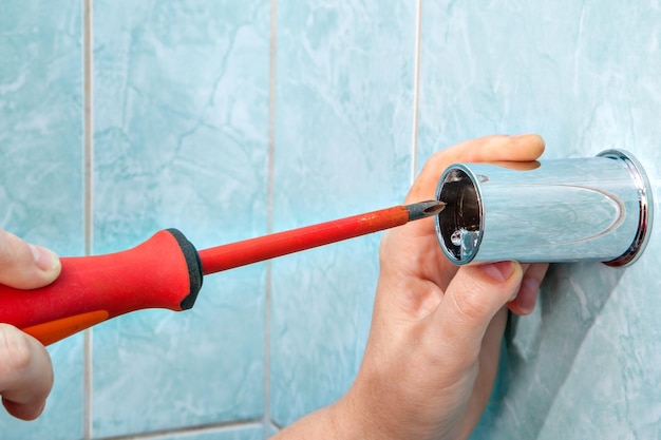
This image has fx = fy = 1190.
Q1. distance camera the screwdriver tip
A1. The estimated depth of the screwdriver tip from the camera is 52.3cm.

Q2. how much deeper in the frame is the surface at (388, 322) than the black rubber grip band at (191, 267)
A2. The distance from the camera to the surface at (388, 322) exceeds that to the black rubber grip band at (191, 267) by 11.5cm.

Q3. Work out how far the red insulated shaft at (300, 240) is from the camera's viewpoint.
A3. Along the camera's viewing axis, the red insulated shaft at (300, 240) is 50.1cm out.

